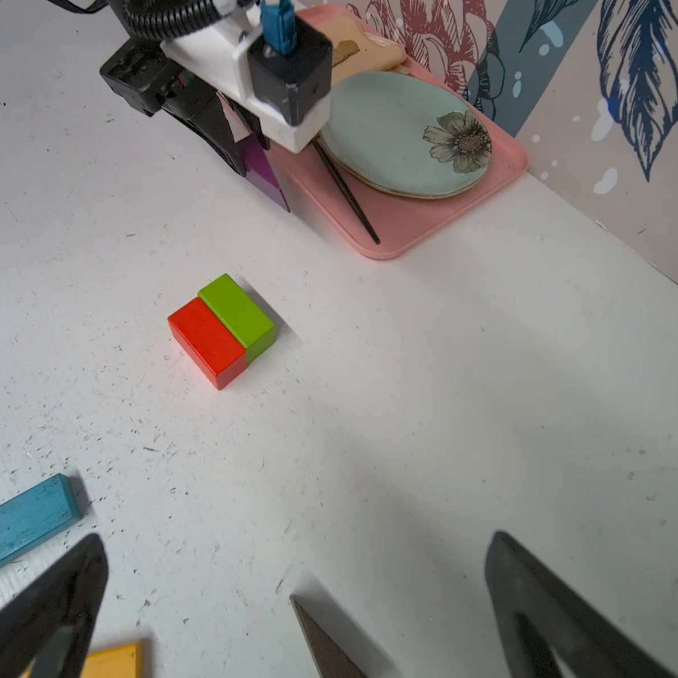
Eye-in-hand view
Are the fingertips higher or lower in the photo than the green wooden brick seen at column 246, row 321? lower
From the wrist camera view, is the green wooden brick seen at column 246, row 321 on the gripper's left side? yes
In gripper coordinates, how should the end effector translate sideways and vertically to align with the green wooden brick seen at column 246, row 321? left by 4.2 cm / down by 3.3 cm
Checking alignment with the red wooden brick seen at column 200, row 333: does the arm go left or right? left
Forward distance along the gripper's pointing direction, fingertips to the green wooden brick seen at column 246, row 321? about 20.2 cm
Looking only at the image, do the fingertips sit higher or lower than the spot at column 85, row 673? higher
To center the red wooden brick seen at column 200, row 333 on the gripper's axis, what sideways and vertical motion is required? left by 7.4 cm / down by 3.7 cm
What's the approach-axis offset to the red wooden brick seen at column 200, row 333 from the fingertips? about 19.0 cm
